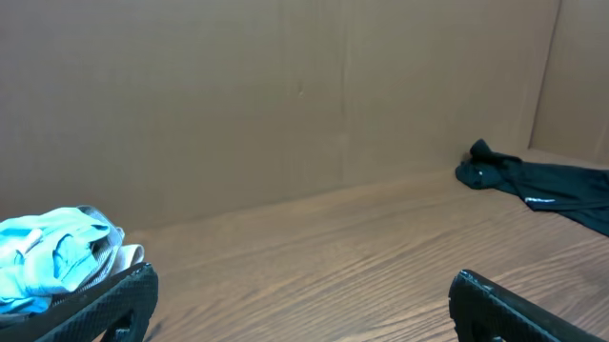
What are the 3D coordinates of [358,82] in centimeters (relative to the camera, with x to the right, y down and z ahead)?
(11.6, -18.9, 66.2)

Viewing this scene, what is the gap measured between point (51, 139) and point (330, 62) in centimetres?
49.9

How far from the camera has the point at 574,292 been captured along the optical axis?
0.392m

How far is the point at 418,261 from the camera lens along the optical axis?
0.468 metres

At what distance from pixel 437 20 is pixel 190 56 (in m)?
0.538

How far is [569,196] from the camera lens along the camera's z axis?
0.604 metres

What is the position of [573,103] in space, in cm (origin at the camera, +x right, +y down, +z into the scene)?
(74.1, -18.7, 84.2)

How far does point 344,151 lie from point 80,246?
0.514m

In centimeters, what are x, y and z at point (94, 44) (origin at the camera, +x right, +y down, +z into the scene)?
(-31.4, -19.0, 46.1)

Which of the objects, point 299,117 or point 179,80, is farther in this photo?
point 299,117

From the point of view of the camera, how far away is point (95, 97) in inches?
19.14

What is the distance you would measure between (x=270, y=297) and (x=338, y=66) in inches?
17.95

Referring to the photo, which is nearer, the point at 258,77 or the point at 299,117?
the point at 258,77

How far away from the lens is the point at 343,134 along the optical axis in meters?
0.691

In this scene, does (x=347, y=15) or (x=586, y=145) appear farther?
(x=586, y=145)

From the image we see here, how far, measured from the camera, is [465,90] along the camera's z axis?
2.580 ft

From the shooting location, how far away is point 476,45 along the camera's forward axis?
2.464 feet

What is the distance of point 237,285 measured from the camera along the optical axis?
1.428 feet

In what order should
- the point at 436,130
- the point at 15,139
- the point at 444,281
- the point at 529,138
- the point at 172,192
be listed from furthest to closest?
the point at 529,138
the point at 436,130
the point at 172,192
the point at 15,139
the point at 444,281

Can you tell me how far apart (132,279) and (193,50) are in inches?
20.10

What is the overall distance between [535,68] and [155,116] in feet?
3.223

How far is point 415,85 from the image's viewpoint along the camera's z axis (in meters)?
0.720

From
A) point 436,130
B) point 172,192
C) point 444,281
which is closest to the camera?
point 444,281
